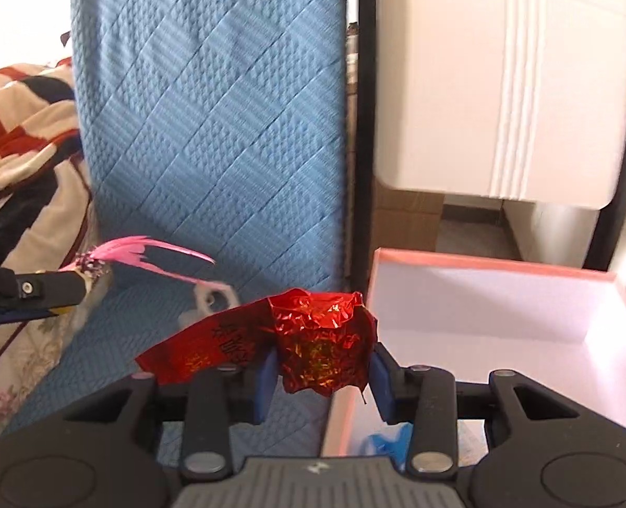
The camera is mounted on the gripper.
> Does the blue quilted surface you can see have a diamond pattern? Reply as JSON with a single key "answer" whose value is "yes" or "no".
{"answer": "yes"}
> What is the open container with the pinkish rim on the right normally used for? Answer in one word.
Storage
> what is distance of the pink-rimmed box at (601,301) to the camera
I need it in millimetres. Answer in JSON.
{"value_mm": 377}
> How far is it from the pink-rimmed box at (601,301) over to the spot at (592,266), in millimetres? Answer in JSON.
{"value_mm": 55}
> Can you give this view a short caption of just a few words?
Gripper holding a crumpled red foil wrapper
